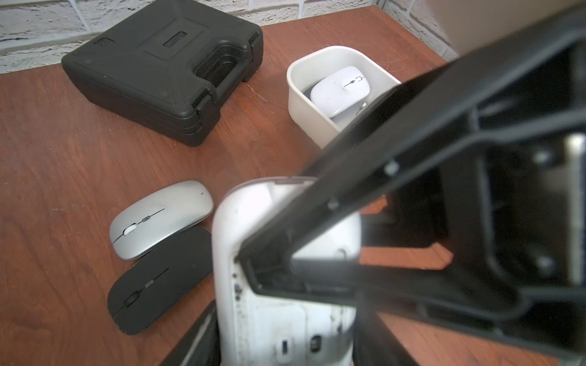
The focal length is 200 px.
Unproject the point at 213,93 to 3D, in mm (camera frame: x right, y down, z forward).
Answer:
(-104, -121, 281)

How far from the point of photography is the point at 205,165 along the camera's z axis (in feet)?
0.963

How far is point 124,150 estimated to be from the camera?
11.31 inches

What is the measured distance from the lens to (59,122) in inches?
11.52

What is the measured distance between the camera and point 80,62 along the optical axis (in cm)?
26.0

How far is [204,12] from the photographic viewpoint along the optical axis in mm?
345

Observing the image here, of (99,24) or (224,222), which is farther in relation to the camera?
(99,24)

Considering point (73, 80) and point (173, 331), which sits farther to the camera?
point (73, 80)

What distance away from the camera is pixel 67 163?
0.268m

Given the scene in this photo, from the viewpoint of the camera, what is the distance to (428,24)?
0.552 metres

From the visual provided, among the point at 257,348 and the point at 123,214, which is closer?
the point at 257,348

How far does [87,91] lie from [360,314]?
15.93 inches

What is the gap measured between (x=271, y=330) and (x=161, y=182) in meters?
0.265

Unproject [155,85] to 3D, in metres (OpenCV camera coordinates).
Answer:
(-0.169, -0.121, 0.260)

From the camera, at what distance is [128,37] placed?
0.291 metres

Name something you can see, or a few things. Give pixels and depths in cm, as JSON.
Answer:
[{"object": "storage box", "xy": [305, 107], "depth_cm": 29.7}]

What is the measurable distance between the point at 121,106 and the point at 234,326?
332 millimetres

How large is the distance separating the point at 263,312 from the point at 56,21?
0.522 m
